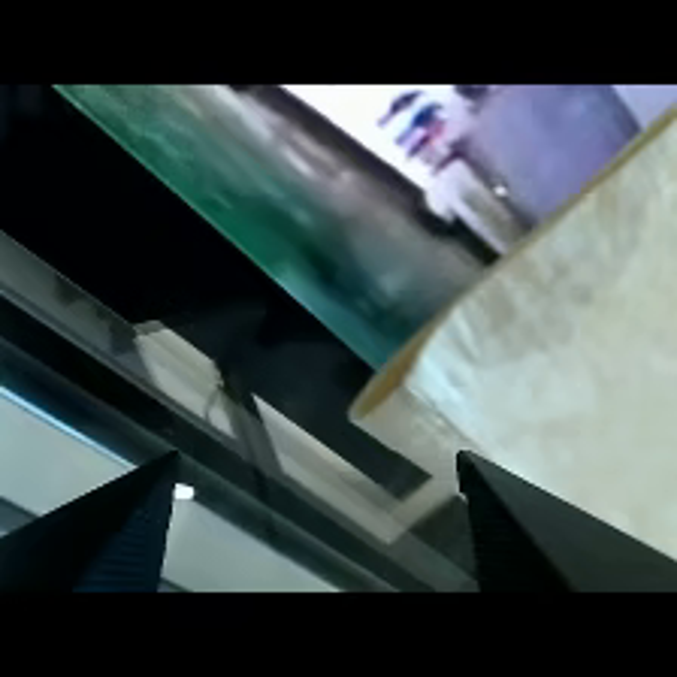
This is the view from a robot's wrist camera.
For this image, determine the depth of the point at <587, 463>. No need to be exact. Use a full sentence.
The point at <587, 463> appears at a camera distance of 247 millimetres.

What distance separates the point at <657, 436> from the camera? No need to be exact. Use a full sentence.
The camera sees the point at <657, 436> at a depth of 251 millimetres.

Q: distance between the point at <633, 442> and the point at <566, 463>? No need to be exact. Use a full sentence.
As the crow flies, the point at <633, 442> to the point at <566, 463> is 26 millimetres.

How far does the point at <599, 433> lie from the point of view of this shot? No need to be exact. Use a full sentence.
The point at <599, 433> sits 242 millimetres from the camera.

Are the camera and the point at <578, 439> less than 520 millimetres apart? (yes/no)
yes

